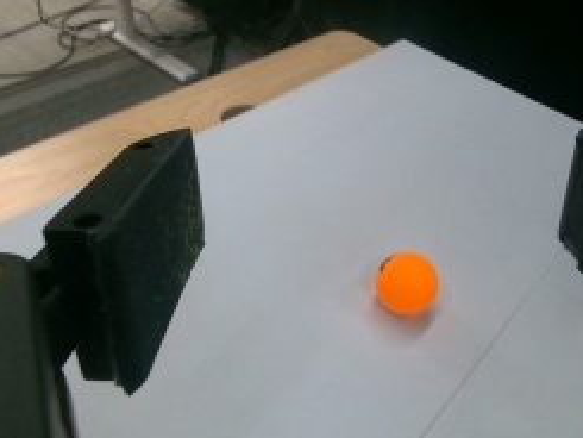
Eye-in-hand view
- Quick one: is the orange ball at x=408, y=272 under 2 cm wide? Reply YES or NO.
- NO
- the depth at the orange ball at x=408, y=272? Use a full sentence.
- Measured from the camera, the orange ball at x=408, y=272 is 31.8 cm away.
